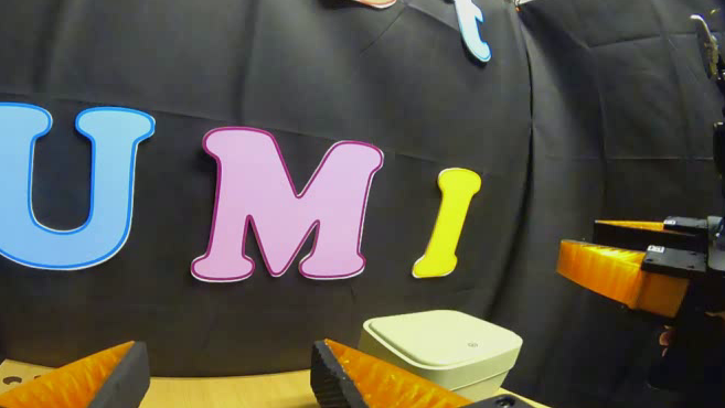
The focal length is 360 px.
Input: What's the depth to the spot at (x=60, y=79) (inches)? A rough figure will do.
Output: 15
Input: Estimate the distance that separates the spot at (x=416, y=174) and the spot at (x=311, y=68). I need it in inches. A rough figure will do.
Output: 14
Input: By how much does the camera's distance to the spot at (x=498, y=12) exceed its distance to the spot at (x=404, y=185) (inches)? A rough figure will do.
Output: 9
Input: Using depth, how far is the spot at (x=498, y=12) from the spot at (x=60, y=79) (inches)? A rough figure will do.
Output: 51
